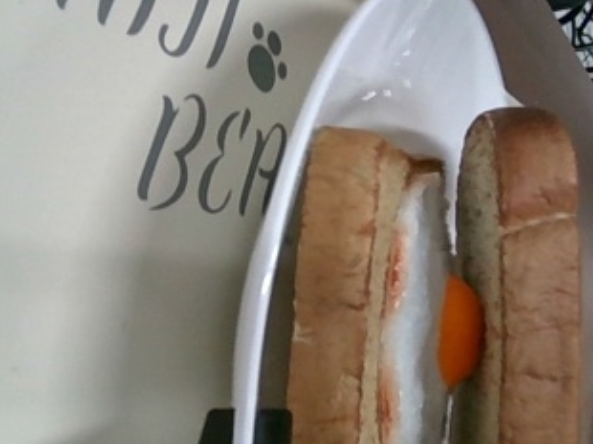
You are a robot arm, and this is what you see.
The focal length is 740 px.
sensor-to-point at (125, 339) distance (cm):
17.3
the point at (308, 355) camera distance (cm):
15.9
which farther the point at (557, 182) vs the point at (263, 437):
point at (557, 182)
the point at (488, 77) minus the point at (494, 307) depth (cm):
7.8
the point at (115, 429) observed depth (cm):
17.2
the point at (263, 437)–the point at (115, 429) distance (cm):
4.2
line length the point at (308, 355) to the point at (557, 182) (cm):
7.4
